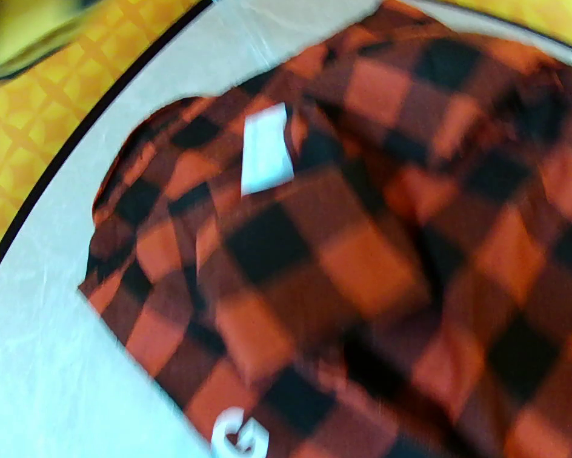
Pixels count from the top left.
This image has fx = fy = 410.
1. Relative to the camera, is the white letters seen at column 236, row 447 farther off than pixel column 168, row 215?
no
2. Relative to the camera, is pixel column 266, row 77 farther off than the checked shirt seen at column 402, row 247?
yes
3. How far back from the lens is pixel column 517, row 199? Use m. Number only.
0.214
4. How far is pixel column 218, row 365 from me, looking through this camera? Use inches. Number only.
9.6
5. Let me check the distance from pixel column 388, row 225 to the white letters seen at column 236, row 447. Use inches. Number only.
6.1
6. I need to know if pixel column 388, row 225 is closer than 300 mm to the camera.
yes
